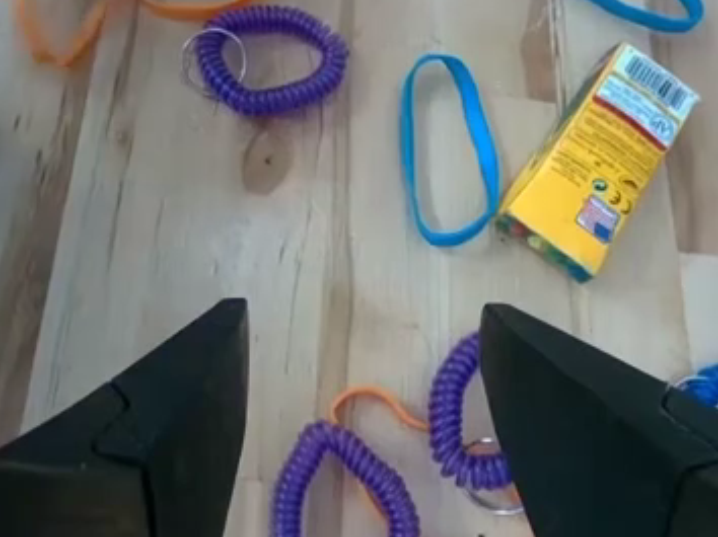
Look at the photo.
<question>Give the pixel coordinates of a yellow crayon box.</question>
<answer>(601, 161)</answer>
